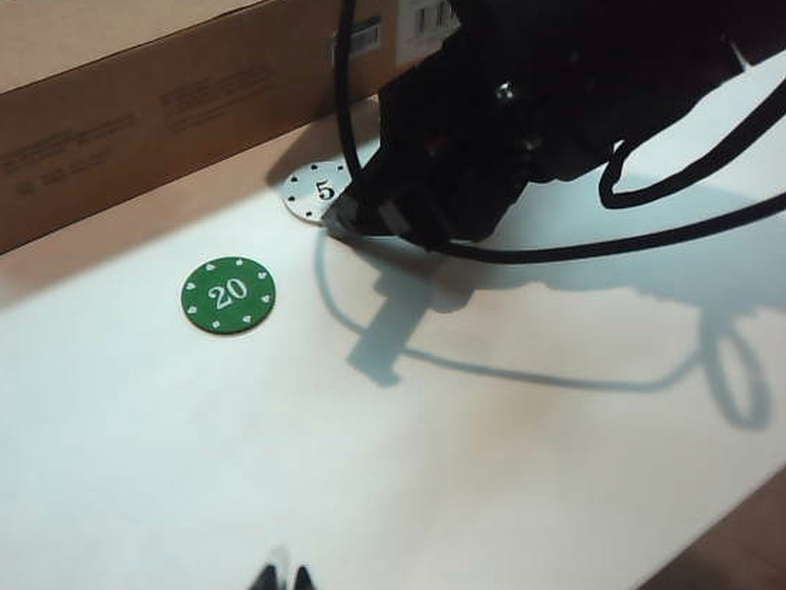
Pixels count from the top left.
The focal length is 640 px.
Prompt: Which image direction, right or left, takes a centred tool away from the box at (121,107)?
Response: Right

Prompt: Using screen coordinates where y increases downward, is the dy needed to move a cursor from the green chip at (227,298) to the white chip at (315,189) negative or positive?
Response: Negative

